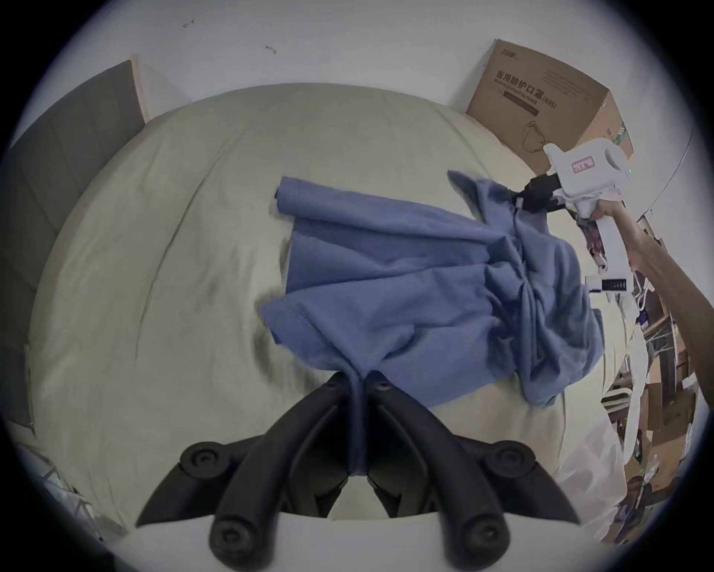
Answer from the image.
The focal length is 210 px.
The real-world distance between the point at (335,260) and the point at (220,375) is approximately 5.1 inches.
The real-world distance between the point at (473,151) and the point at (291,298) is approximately 21.3 inches.
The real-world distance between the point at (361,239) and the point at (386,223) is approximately 1.1 inches.
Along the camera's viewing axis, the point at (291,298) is 5.8 inches out.
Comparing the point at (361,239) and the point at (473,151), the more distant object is the point at (473,151).
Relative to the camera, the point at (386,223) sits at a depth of 7.5 inches.
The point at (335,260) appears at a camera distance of 7.0 inches.
